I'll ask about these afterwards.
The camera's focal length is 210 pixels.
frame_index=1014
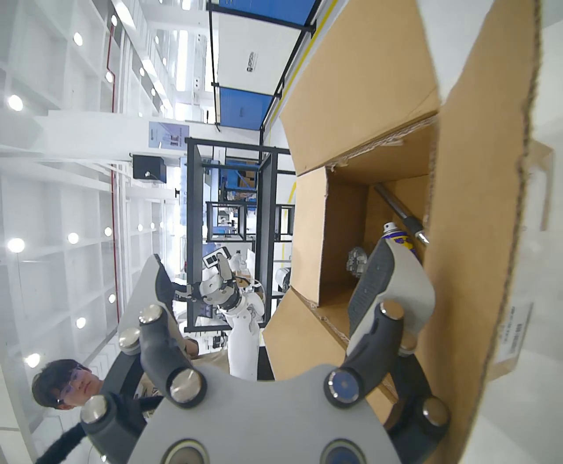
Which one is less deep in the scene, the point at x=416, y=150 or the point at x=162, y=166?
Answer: point at x=416, y=150
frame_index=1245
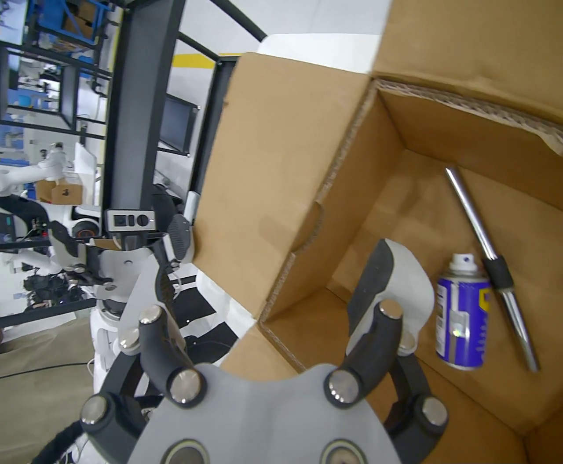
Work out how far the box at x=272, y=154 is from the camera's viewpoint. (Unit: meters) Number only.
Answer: 0.18
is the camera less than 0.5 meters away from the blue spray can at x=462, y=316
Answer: Yep.
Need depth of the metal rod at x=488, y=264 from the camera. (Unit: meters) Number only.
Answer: 0.21
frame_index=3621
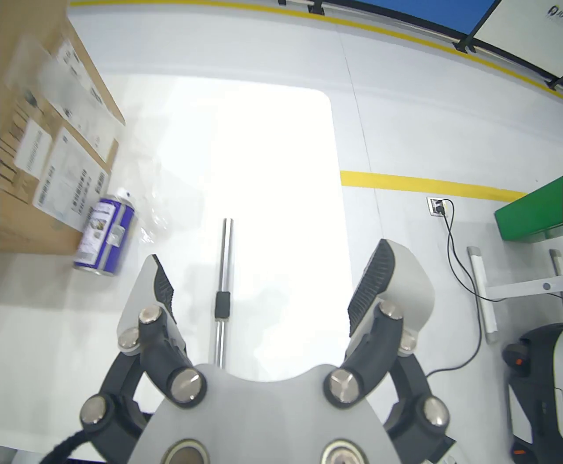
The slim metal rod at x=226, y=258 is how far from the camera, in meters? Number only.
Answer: 0.29
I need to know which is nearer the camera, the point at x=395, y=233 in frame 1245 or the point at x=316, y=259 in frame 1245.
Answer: point at x=316, y=259 in frame 1245
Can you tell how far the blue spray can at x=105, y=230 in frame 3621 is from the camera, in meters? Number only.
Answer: 0.25
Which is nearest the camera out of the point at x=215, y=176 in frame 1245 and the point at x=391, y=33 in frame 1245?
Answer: point at x=391, y=33 in frame 1245
